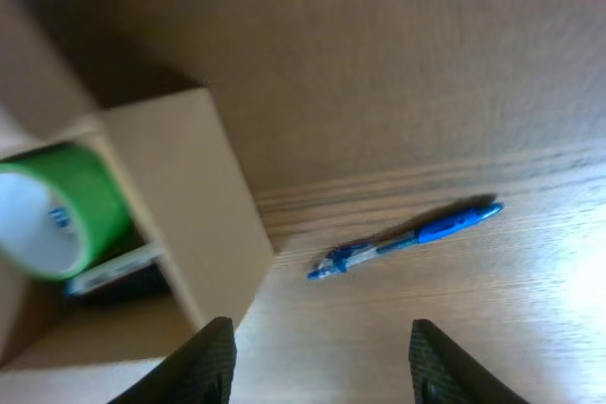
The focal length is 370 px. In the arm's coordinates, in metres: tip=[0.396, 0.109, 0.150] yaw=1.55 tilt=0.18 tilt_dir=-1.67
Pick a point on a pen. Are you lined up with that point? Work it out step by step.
Pen: pixel (357, 253)
Spot straight below the gripper: (368, 157)
Gap right in the picture ~ -0.004 m
Gap up in the picture ~ -0.070 m
Picture right, in the arm's axes = (cos(yaw), sin(yaw)) = (cos(1.55), sin(1.55)) = (0.021, 1.000)
Picture up, in the arm's axes = (-sin(yaw), cos(yaw)) = (-1.000, 0.021)
Move = gap right * picture right + gap up * picture up = -0.004 * (0.021, 1.000) + (-0.070) * (-1.000, 0.021) = (0.070, -0.005) m
New position = tip + move = (0.396, 0.109) + (0.070, -0.005) = (0.466, 0.104) m
Distance to move = sqrt(0.070**2 + (-0.005)**2) = 0.070 m
Lined up (within 0.02 m)? 0.070 >= 0.02, so no
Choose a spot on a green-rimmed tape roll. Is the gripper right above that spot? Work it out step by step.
Green-rimmed tape roll: pixel (55, 177)
Spot straight below the gripper: (368, 157)
Gap right in the picture ~ -0.199 m
Gap up in the picture ~ -0.012 m
Picture right, in the arm's axes = (cos(yaw), sin(yaw)) = (cos(1.55), sin(1.55)) = (0.021, 1.000)
Picture up, in the arm's axes = (-sin(yaw), cos(yaw)) = (-1.000, 0.021)
Move = gap right * picture right + gap up * picture up = -0.199 * (0.021, 1.000) + (-0.012) * (-1.000, 0.021) = (0.008, -0.199) m
New position = tip + move = (0.396, 0.109) + (0.008, -0.199) = (0.404, -0.090) m
Distance to move = sqrt(0.008**2 + (-0.199)**2) = 0.199 m
Lined up (within 0.02 m)? 0.199 >= 0.02, so no
